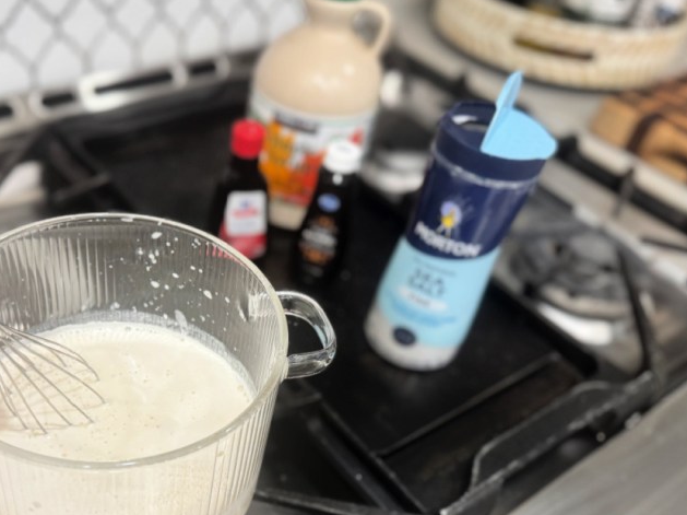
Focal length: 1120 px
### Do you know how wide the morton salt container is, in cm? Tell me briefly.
Probably around 5.7 centimeters.

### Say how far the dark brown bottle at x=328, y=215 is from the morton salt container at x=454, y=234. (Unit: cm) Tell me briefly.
10.9 centimeters or so.

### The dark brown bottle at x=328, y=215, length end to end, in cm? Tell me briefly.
Around 10.2 centimeters long.

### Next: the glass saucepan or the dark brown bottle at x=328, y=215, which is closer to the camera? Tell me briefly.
The glass saucepan, I think.

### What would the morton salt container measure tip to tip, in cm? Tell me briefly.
It comes to about 19.2 centimeters.

